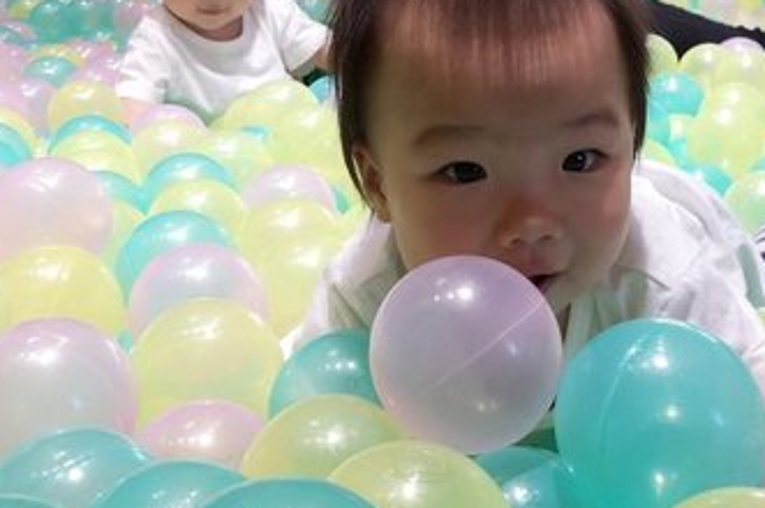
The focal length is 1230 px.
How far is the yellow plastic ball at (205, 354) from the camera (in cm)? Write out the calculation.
Edge pixels: (130, 360), (282, 360)
Real size ≈ 10.3 cm
Size in the image = 282 − 130 = 152 px
Distance = focal length × real size / size in the image = 1230 × 10.3 / 152 = 83.3 cm
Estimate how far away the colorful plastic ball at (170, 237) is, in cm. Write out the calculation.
Edge pixels: (113, 273), (220, 226)
Real size ≈ 10.3 cm
Size in the image = √((220 − 113)² + (273 − 226)²) = 117 px
Distance = focal length × real size / size in the image = 1230 × 10.3 / 117 = 108.3 cm
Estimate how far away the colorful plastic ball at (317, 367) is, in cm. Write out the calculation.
Edge pixels: (269, 402), (374, 390)
Real size ≈ 6.7 cm
Size in the image = √((374 − 269)² + (402 − 390)²) = 106 px
Distance = focal length × real size / size in the image = 1230 × 6.7 / 106 = 77.7 cm
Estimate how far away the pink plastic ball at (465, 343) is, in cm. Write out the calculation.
Edge pixels: (468, 256), (468, 456)
Real size ≈ 10.8 cm
Size in the image = 456 − 256 = 200 px
Distance = focal length × real size / size in the image = 1230 × 10.8 / 200 = 66.4 cm
